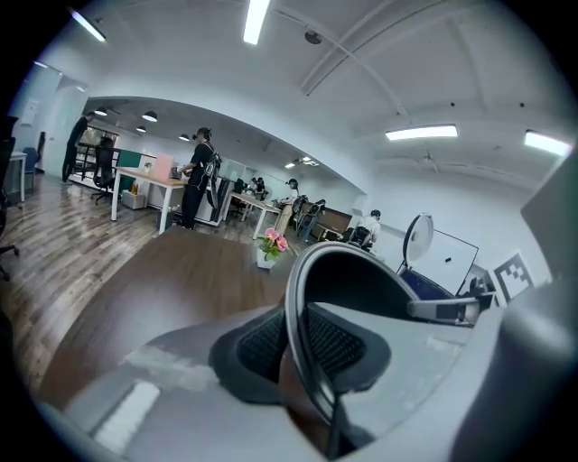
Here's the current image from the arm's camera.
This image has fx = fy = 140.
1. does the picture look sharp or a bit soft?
a bit soft and smeary
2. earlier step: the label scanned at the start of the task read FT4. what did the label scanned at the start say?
FT4
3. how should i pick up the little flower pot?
gently, by the pot, keeping it upright
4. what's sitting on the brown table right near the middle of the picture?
it's a small white pot with pink flowers and green leaves.
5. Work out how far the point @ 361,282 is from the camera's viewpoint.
~0.17 meters
